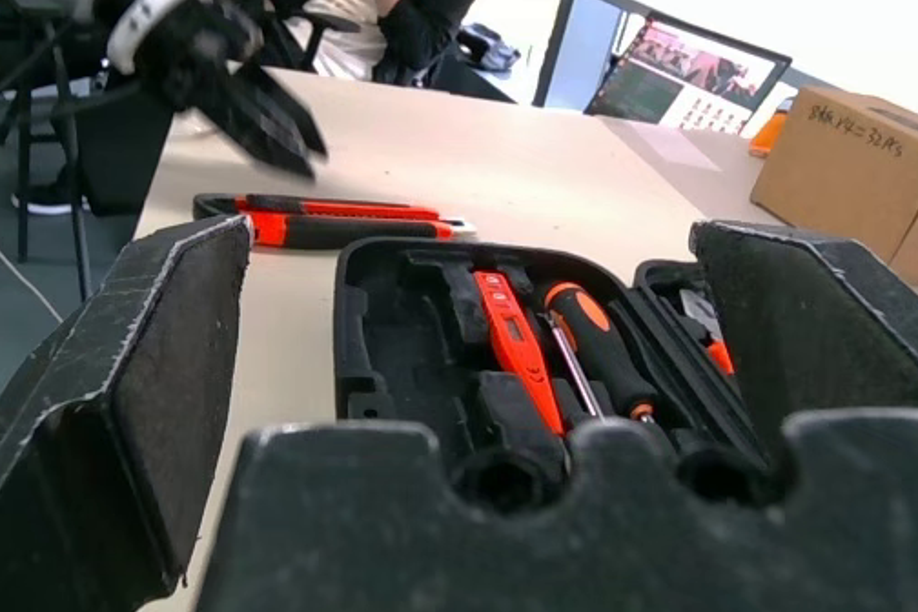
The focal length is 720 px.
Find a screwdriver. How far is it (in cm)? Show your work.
Pixel: (587, 326)
Edge pixels: (583, 367), (622, 341)
Size in the image = sqrt((622 - 583)^2 + (367 - 341)^2) = 47 px
True size: about 2.0 cm
Distance from the camera = focal length * true size / size in the image = 720 * 2.0 / 47 = 30.6 cm
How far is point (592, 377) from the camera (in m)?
0.297
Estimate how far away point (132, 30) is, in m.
0.331
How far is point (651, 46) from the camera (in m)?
1.098
